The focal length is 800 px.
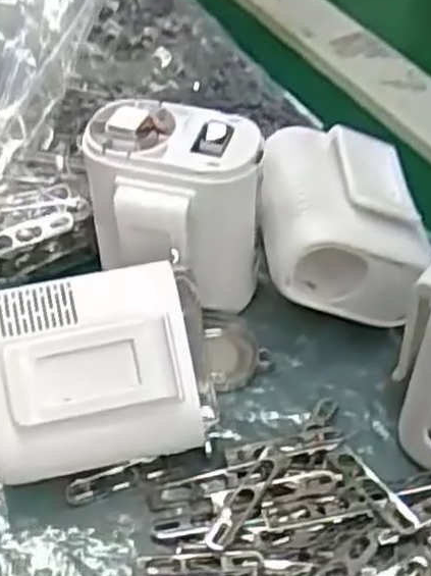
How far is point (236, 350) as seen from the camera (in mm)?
330

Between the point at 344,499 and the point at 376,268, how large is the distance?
0.087 meters

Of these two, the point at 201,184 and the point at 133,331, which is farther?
the point at 201,184

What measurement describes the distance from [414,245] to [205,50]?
0.166m

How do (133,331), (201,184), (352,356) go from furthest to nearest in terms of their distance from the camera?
(352,356) → (201,184) → (133,331)

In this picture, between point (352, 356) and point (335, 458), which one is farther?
point (352, 356)

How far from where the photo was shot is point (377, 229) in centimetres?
30.4

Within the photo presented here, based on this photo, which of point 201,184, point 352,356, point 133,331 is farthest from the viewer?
point 352,356

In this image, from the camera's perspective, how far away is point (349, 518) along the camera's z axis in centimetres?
26.9

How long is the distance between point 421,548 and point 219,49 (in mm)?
263

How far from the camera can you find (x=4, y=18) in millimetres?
347

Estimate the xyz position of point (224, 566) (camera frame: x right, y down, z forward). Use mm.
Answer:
(3, 92, 260)

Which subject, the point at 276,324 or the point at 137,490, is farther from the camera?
the point at 276,324

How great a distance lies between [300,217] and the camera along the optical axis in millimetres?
308

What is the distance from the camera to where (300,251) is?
11.80 inches

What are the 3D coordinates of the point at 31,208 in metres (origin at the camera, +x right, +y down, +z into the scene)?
(-0.078, -0.033, 0.341)

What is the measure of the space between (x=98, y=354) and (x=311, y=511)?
0.090 m

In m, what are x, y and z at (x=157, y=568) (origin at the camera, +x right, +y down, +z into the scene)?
(-0.020, 0.094, 0.262)

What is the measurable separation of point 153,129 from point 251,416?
0.372 ft

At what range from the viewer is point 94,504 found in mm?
283

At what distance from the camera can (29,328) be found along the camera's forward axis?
267mm

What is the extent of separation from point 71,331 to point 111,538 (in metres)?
0.074

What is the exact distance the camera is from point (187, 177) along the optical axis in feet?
0.952
